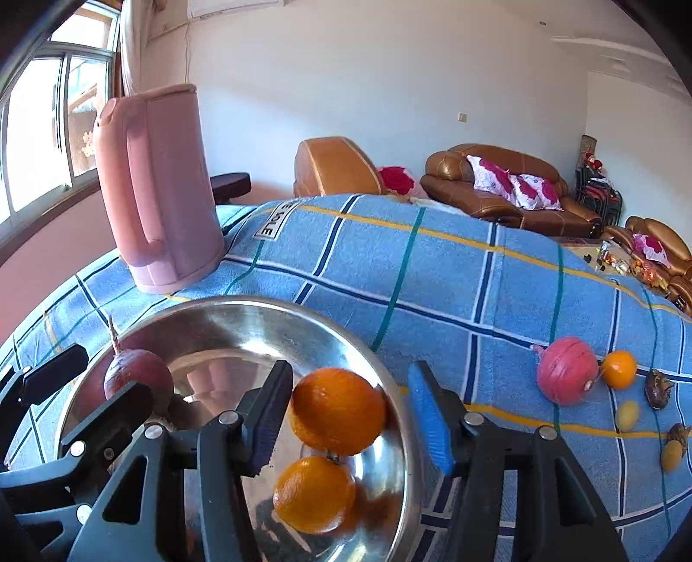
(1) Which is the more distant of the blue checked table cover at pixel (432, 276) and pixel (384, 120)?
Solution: pixel (384, 120)
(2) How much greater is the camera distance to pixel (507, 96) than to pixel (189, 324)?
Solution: 66.8 inches
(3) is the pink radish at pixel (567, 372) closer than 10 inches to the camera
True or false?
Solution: true
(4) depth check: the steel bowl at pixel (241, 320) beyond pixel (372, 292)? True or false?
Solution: false
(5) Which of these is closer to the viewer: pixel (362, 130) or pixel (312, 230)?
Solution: pixel (312, 230)
